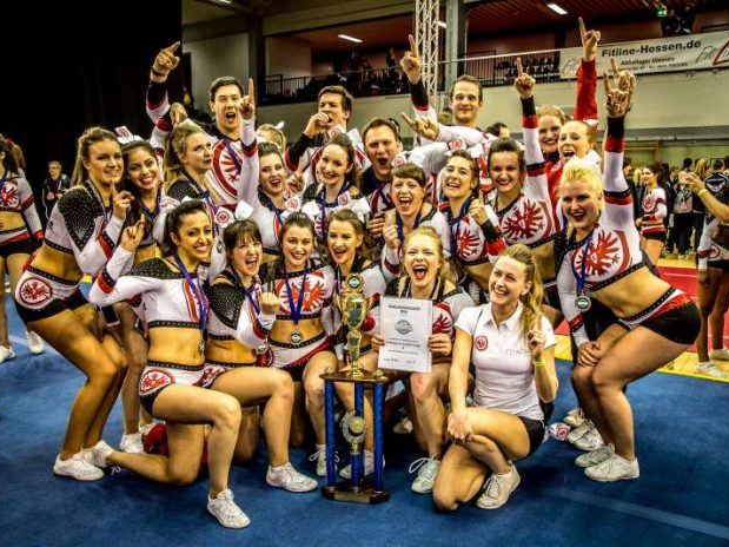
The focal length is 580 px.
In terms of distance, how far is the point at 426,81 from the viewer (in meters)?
11.8

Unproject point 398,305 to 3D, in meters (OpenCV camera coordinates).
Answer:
(0.15, 0.15, 2.63)

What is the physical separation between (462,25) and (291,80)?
6855 mm

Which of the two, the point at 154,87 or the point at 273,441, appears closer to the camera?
the point at 273,441

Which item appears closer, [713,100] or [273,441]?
[273,441]

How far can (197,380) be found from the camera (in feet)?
9.21

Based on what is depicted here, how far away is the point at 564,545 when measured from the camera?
2.46 meters

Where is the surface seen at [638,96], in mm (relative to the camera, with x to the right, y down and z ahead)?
(6302, -4072, 13376)

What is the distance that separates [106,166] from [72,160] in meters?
7.13

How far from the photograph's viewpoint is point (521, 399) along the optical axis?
2.82 metres

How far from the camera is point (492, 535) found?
2532mm

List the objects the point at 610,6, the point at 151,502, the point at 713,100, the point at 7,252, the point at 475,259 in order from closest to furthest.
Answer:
the point at 151,502, the point at 475,259, the point at 7,252, the point at 713,100, the point at 610,6

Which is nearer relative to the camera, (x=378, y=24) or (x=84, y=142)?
(x=84, y=142)

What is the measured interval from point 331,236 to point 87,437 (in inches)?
67.5

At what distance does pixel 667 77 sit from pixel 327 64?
13.9 meters

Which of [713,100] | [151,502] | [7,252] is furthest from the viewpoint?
[713,100]

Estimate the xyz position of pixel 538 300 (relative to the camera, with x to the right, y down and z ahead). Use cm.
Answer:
(83, 13, 278)

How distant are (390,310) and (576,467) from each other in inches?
57.8

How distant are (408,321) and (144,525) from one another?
1.50 meters

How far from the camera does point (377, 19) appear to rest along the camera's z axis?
54.4 ft

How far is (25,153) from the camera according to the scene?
29.5 feet

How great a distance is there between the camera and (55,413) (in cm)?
394

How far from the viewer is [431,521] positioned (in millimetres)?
2632
